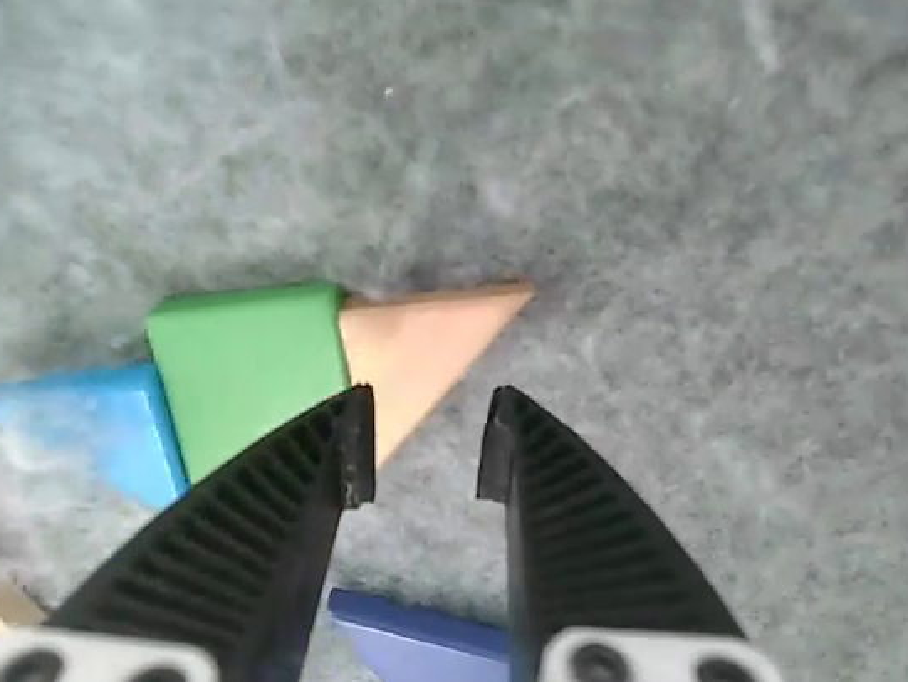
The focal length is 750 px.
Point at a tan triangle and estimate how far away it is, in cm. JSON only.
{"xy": [432, 336], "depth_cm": 13.5}
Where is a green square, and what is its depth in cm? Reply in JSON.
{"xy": [247, 373], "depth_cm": 14.0}
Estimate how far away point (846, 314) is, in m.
0.134
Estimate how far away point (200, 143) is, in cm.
13.3
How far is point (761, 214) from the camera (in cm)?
12.9
